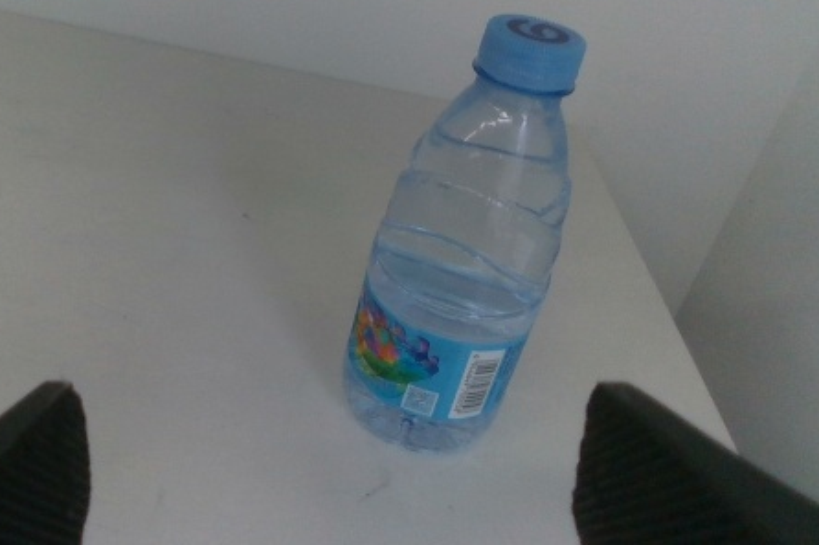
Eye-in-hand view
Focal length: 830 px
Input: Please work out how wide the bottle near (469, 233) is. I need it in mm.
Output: Just about 57 mm.
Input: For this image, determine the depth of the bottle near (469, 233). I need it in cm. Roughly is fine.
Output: About 27 cm.
